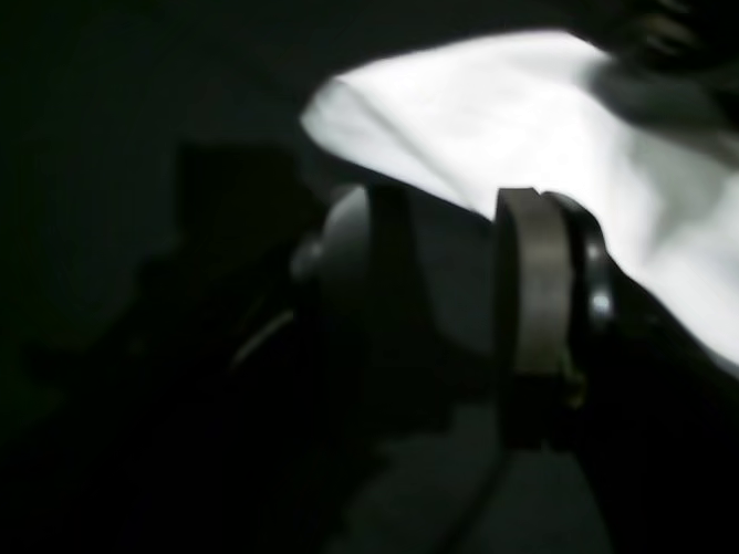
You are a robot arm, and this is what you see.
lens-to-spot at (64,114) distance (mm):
215
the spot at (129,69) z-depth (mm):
214
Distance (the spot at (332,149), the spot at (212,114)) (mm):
43
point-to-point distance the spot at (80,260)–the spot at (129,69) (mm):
66
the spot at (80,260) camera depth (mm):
211
